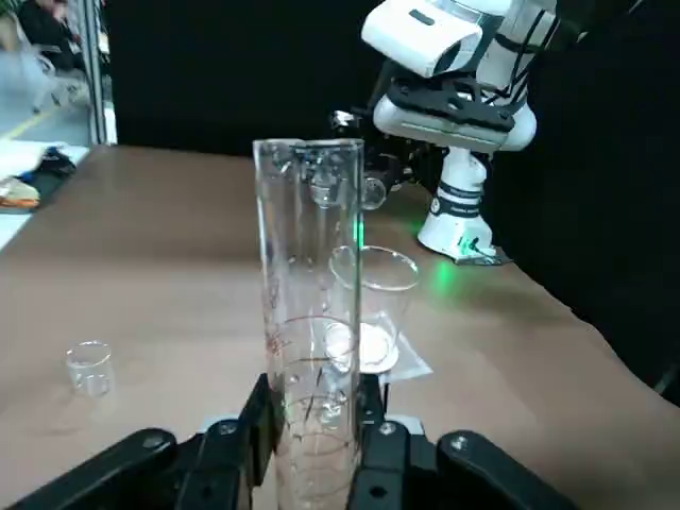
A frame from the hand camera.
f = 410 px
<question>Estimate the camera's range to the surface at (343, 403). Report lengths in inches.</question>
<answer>~5.3 in</answer>
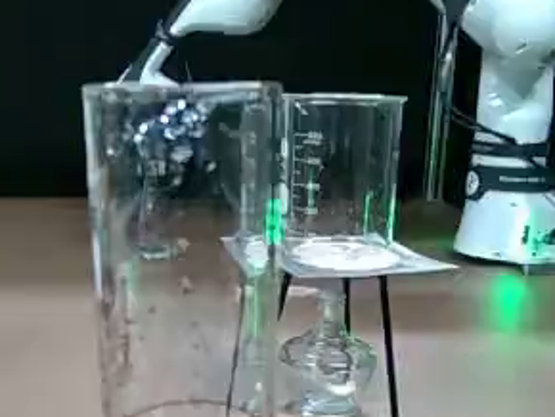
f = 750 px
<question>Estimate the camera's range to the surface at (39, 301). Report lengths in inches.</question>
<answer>~34.1 in</answer>
